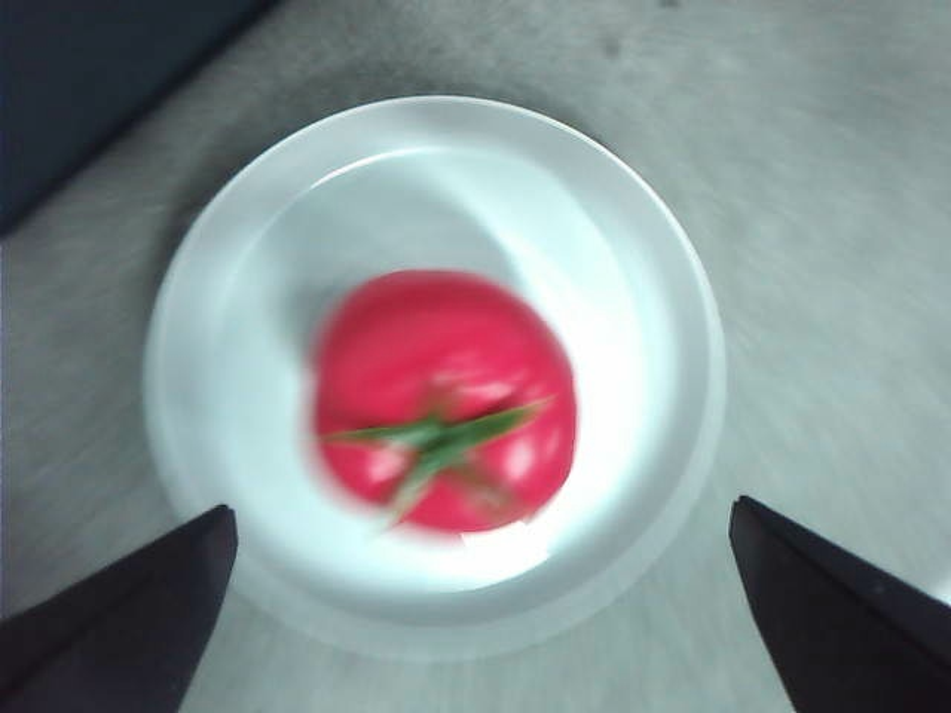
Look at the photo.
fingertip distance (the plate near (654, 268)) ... 14 centimeters
